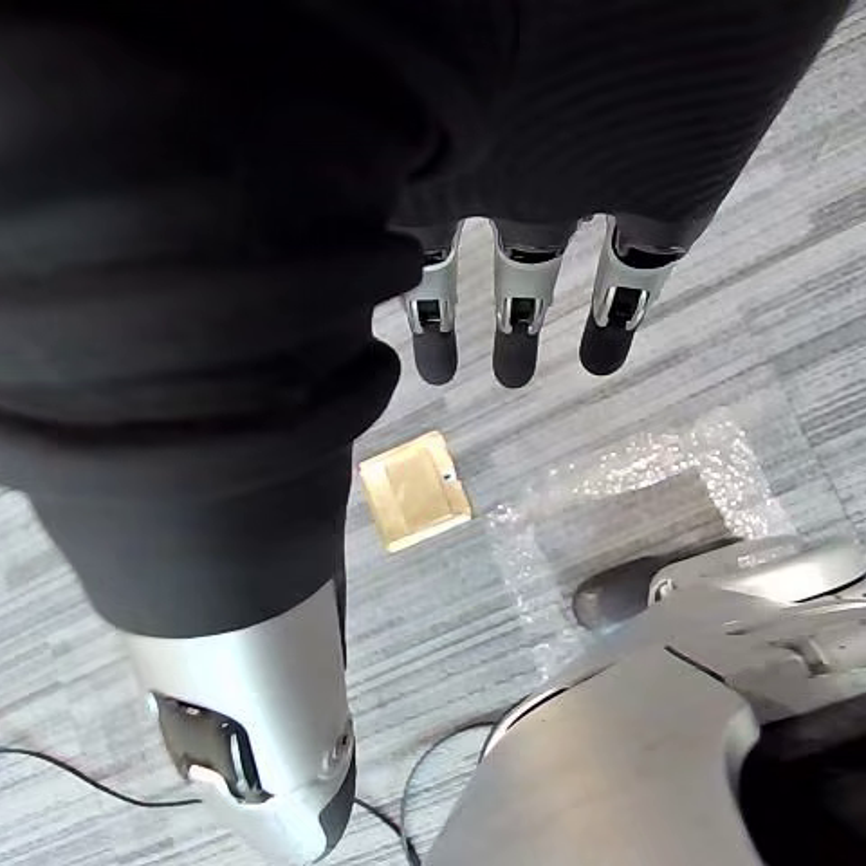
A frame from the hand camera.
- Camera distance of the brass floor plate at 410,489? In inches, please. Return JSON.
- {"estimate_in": 25.2}
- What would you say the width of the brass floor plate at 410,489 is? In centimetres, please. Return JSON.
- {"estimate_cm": 11.2}
